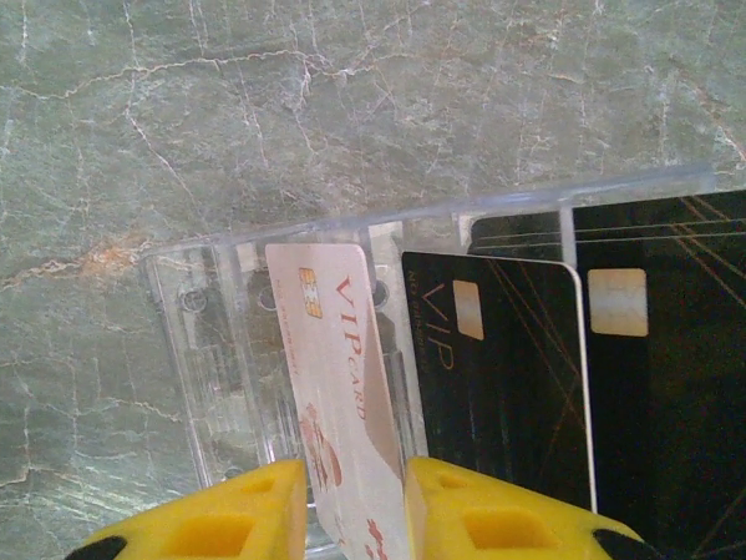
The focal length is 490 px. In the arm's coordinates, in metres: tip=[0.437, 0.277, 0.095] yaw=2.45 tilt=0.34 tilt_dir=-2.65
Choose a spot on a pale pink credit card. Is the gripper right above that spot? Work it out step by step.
Pale pink credit card: pixel (336, 338)
Spot straight below the gripper: (346, 449)
Error right in the picture ~ -0.001 m
Error up in the picture ~ 0.024 m
Picture right, in the arm's axes = (cos(yaw), sin(yaw)) = (cos(2.45), sin(2.45)) = (-0.770, 0.638)
Picture up, in the arm's axes = (-sin(yaw), cos(yaw)) = (-0.638, -0.770)
Move = error right * picture right + error up * picture up = -0.001 * (-0.770, 0.638) + 0.024 * (-0.638, -0.770) = (-0.015, -0.019) m
Goal = tip + move = (0.437, 0.277) + (-0.015, -0.019) = (0.422, 0.258) m
Distance to move = sqrt((-0.015)**2 + (-0.019)**2) = 0.024 m
Lined up (within 0.02 m)? 0.024 >= 0.02, so no
